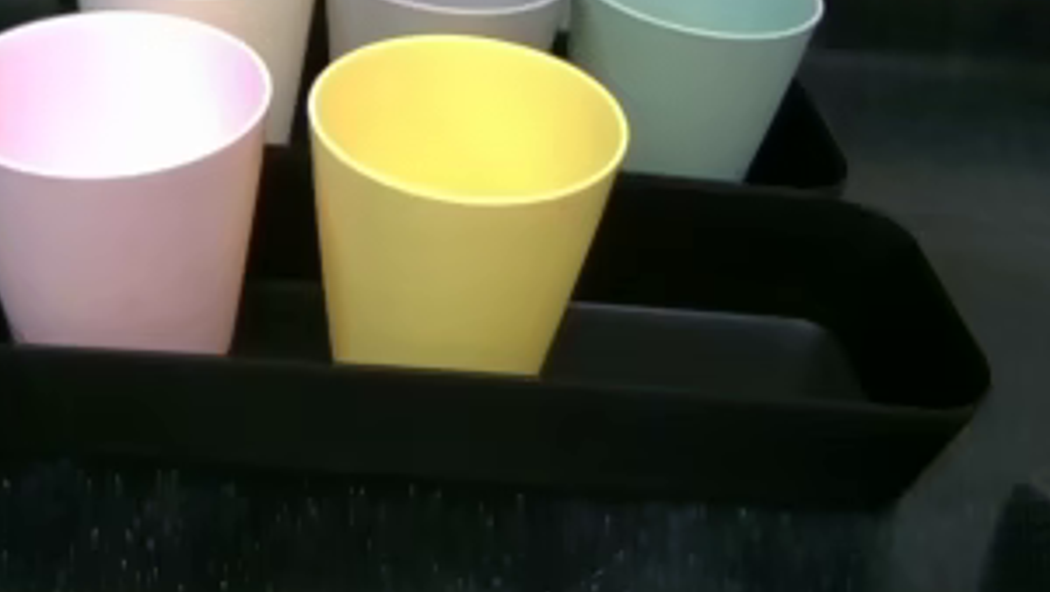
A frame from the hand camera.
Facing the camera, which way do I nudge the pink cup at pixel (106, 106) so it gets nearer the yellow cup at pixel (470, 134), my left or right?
left
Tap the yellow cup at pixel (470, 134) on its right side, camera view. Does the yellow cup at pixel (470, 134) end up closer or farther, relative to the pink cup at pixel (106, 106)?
closer
